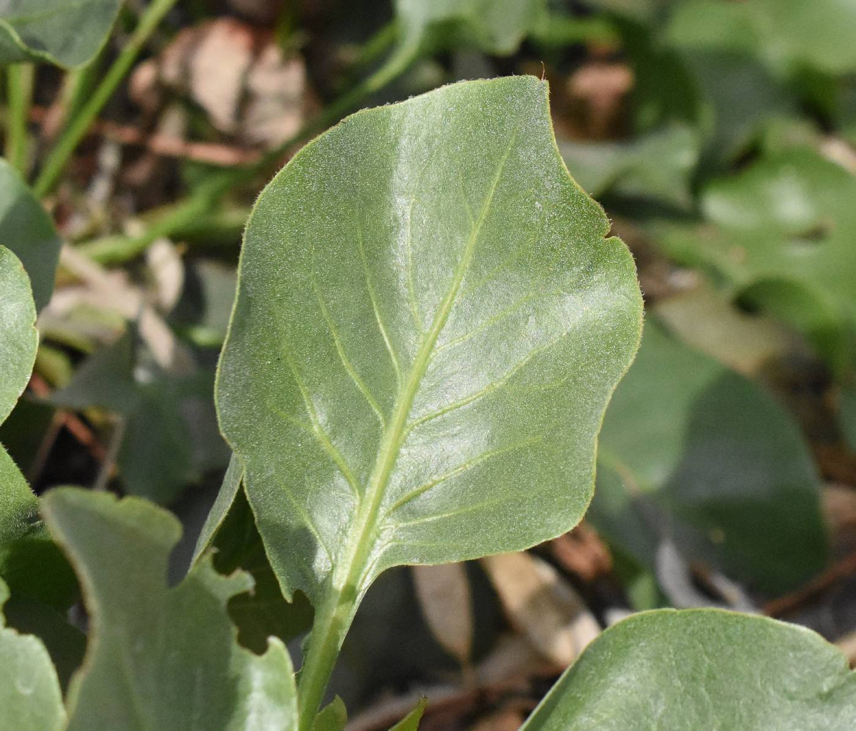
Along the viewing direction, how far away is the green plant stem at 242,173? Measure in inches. Roughly 9.0 inches from the viewpoint.
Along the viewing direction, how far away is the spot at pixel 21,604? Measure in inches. Roughly 5.8 inches from the viewpoint.
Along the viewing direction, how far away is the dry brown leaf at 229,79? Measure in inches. Roughly 9.8 inches from the viewpoint.
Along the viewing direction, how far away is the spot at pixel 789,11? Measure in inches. Roughly 11.4 inches from the viewpoint.
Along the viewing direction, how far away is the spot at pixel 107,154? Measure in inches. Roughly 9.9 inches from the viewpoint.
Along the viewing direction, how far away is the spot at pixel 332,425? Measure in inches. Roughly 5.8 inches from the viewpoint.
